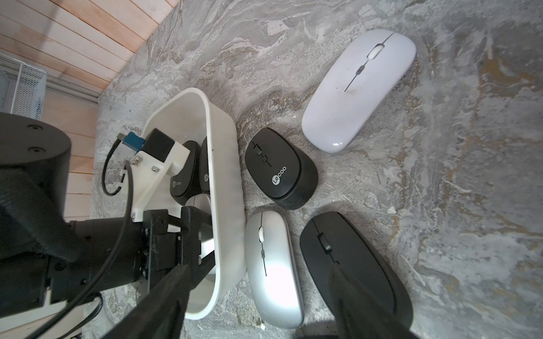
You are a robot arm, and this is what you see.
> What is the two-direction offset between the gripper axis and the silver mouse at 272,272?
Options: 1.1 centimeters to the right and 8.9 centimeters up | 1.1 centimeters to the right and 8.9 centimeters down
1.1 centimeters to the right and 8.9 centimeters down
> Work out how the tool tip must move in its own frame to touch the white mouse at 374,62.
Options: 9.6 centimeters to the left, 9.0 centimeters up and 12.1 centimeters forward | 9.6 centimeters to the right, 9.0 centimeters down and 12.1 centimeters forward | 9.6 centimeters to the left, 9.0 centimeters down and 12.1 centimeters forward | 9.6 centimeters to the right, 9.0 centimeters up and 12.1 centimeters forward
9.6 centimeters to the right, 9.0 centimeters up and 12.1 centimeters forward
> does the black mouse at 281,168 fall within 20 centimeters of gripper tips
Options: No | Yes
Yes
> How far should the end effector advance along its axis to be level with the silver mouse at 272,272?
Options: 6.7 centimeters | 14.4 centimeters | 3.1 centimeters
6.7 centimeters
